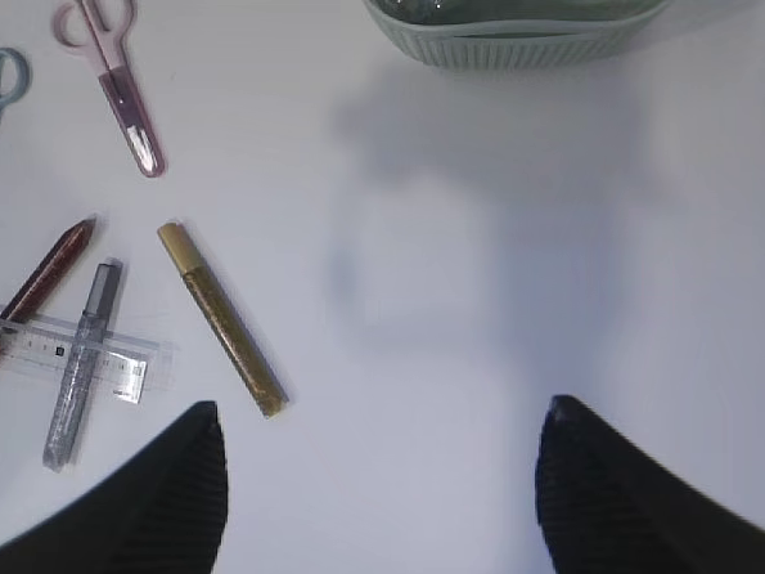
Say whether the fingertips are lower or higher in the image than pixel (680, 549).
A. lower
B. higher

B

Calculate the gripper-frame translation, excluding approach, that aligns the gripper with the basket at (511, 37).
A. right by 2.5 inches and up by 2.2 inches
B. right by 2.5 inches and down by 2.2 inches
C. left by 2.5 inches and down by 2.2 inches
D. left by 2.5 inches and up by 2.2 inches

A

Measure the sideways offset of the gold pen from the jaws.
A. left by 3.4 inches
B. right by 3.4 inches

A

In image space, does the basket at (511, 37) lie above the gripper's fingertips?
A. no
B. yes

B

